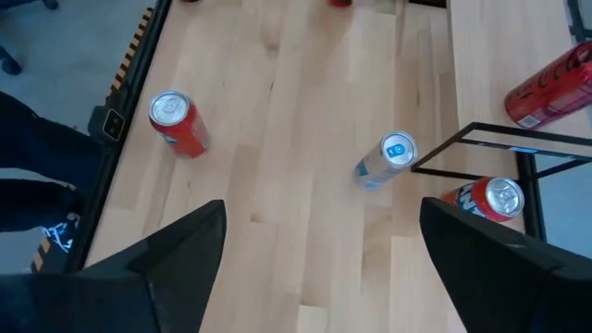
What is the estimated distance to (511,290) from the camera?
68mm

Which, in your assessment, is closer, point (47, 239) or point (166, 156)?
point (166, 156)

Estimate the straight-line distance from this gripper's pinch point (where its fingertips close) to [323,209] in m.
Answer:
0.402

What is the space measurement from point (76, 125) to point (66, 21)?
1.981 ft

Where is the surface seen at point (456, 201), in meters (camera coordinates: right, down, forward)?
(0.250, 0.054, 0.464)

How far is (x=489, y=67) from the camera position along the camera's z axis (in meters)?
0.440

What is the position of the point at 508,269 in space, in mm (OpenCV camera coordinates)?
(49, 24, 68)

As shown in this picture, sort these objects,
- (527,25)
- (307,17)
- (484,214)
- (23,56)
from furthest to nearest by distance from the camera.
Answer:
(23,56), (307,17), (527,25), (484,214)

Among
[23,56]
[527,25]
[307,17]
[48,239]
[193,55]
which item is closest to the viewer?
[527,25]

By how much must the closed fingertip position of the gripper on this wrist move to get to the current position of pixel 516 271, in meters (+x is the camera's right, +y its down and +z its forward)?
(0.039, 0.005, -0.043)

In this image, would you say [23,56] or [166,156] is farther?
[23,56]

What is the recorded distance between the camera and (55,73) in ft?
4.723

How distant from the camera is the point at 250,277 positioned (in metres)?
0.463

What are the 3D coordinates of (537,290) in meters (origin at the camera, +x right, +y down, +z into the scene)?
(0.050, 0.026, 0.061)

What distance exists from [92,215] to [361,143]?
0.461 meters

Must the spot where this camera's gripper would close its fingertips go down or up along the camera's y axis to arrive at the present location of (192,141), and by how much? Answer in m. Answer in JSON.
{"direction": "up", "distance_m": 0.057}

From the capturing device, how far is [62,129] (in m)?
0.936

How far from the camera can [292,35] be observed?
2.008ft

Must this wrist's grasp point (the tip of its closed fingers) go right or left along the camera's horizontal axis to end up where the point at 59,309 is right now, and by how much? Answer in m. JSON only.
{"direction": "left", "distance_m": 0.042}

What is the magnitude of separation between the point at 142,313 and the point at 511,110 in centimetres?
49.0

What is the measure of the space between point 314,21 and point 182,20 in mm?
268

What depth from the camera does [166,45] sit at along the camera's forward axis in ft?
1.906

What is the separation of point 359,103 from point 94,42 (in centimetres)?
156.3

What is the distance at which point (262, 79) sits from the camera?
57.4 centimetres

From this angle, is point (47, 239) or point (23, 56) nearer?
point (47, 239)

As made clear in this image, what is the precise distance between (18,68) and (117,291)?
6.316 feet

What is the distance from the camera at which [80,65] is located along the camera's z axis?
4.811 feet
